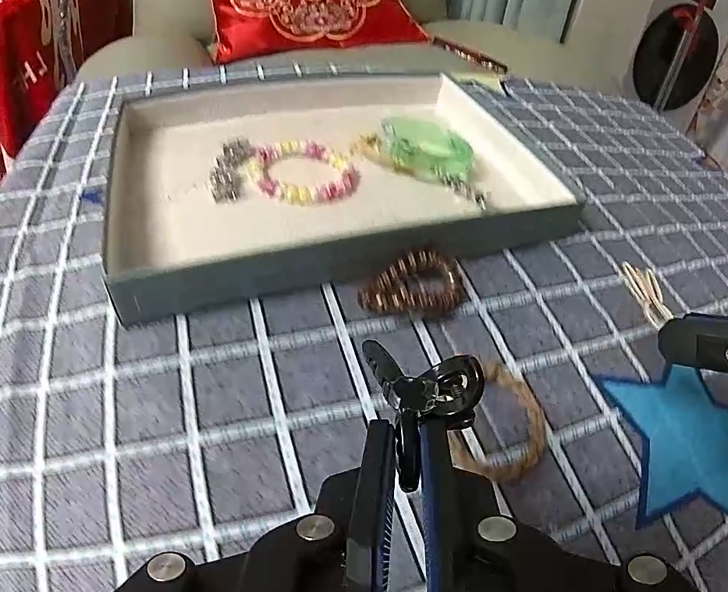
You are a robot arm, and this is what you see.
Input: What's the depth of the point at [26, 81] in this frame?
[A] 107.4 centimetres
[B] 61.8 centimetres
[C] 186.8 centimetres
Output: B
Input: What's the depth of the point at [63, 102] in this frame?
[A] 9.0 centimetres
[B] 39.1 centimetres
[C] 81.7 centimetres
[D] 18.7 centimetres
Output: B
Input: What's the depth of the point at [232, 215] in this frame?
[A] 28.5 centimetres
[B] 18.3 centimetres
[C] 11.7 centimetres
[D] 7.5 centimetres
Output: A
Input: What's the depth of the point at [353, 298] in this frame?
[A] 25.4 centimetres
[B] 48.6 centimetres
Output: A
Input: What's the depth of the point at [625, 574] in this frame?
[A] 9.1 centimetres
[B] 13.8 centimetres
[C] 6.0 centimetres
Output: C
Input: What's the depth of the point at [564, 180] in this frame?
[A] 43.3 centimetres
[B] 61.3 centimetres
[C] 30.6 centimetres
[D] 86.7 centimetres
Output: C
